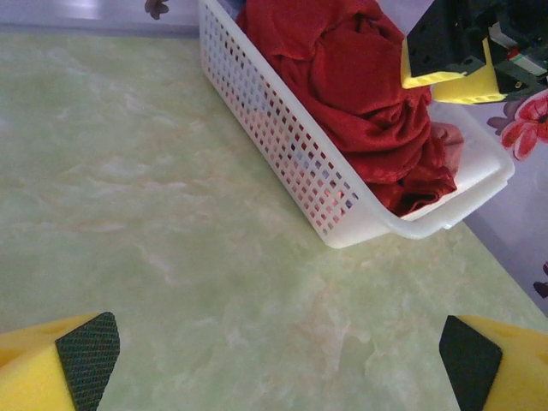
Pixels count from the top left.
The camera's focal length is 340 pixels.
> How much more must the gripper move forward for its fingers to be level with the white perforated plastic basket near (x=282, y=137) in cm? Digits only.
23.0
